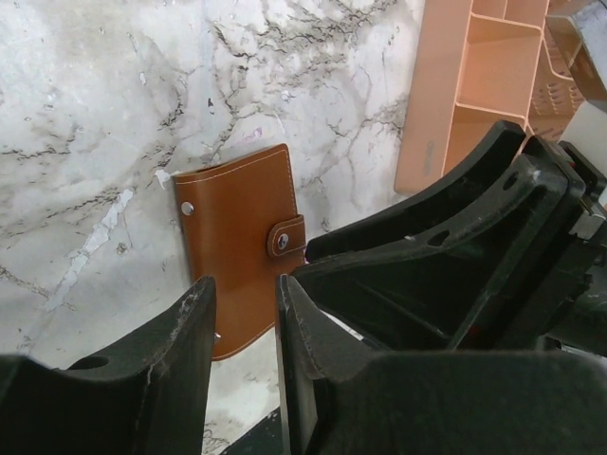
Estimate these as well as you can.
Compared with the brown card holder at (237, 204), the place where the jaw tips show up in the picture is lower.
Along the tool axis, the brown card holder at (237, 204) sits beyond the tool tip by 68 millimeters.
